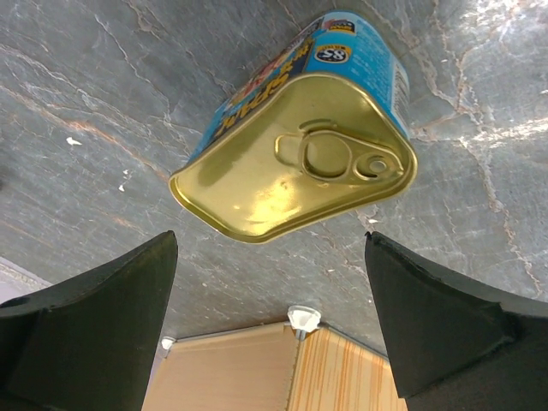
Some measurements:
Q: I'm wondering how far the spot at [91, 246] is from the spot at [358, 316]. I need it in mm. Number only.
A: 298
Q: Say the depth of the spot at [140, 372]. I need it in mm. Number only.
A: 111
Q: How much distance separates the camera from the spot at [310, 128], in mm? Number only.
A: 105
